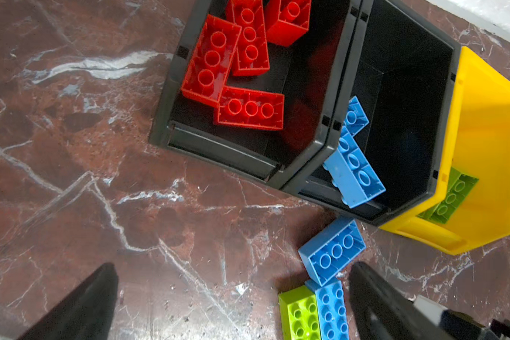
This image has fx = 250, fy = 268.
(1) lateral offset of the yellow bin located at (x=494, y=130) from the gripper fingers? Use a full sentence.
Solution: Lining my fingers up with the yellow bin located at (x=494, y=130) takes a sideways move of 28.9 centimetres right.
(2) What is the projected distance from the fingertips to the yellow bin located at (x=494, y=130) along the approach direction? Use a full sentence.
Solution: Depth-wise, along the approach, the yellow bin located at (x=494, y=130) lies in front of the fingers by 18.5 centimetres.
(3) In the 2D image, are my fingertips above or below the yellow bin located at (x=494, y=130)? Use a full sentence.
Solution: In the 2D image, the fingertips are below the yellow bin located at (x=494, y=130).
